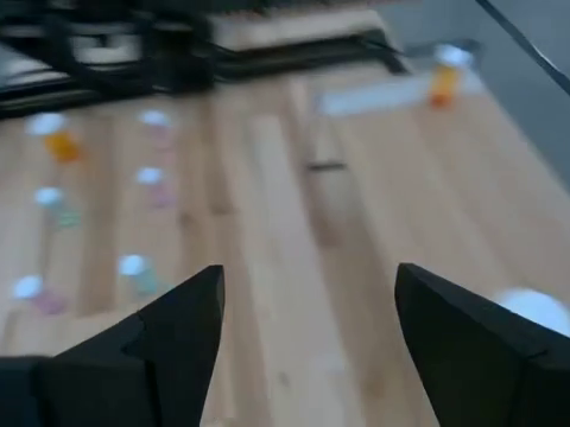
What depth would a depth sensor at the camera report for the surface at column 8, row 267?

Approx. 50.3 cm

distance from the surface at column 29, row 72 to the surface at column 507, row 240?

Approx. 84.7 cm

the surface at column 188, row 129 further than 90 cm from cam
Reply YES or NO.

NO

the surface at column 32, row 133 further than 40 cm from cam
Reply YES or NO.

YES

depth of the surface at column 29, row 72

Approx. 72.7 cm

